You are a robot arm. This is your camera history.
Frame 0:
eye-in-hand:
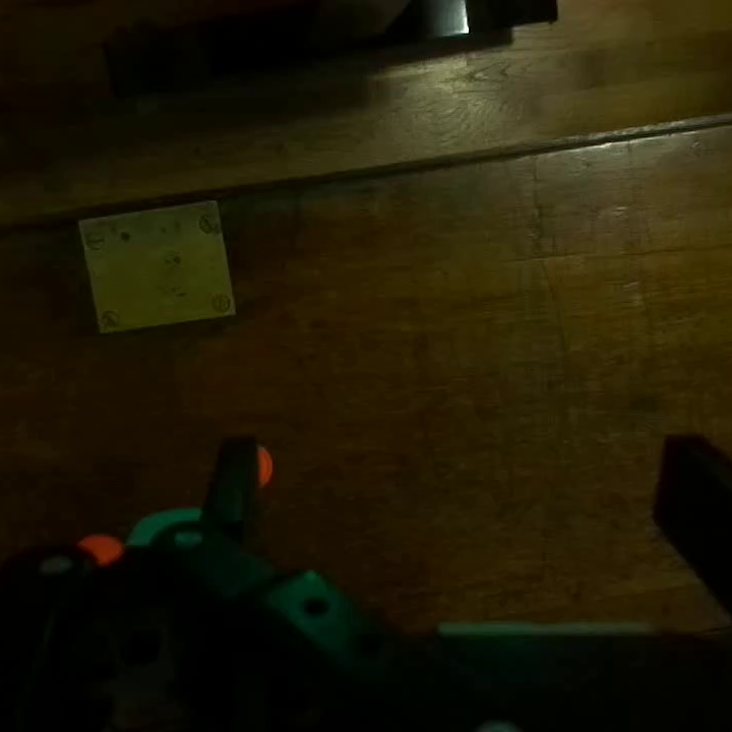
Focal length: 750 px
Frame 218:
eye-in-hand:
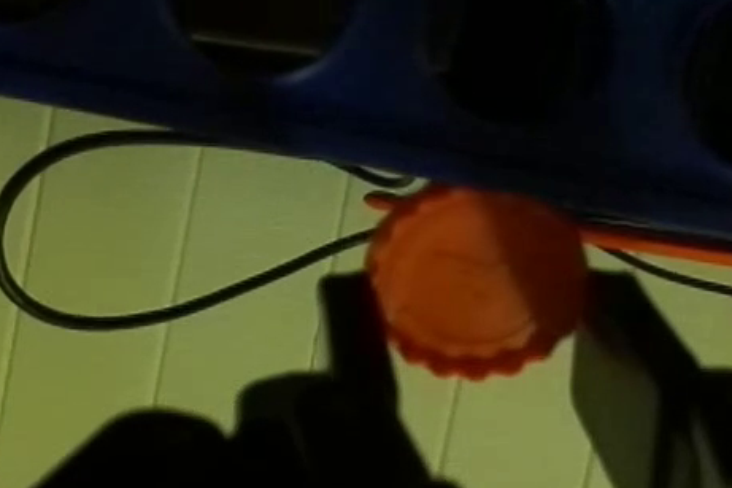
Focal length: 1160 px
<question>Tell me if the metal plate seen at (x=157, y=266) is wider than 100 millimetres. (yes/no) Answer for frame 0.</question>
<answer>No</answer>
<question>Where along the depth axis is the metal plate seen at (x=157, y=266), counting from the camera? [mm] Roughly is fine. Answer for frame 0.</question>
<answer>429 millimetres, roughly.</answer>
